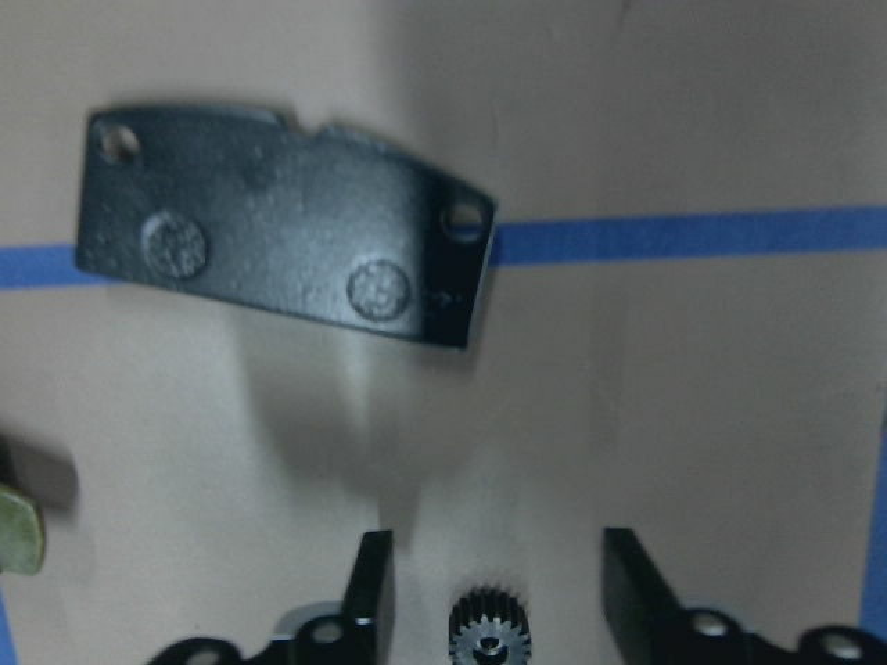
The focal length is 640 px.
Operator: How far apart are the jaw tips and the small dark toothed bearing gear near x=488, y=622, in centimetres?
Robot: approx. 1.7cm
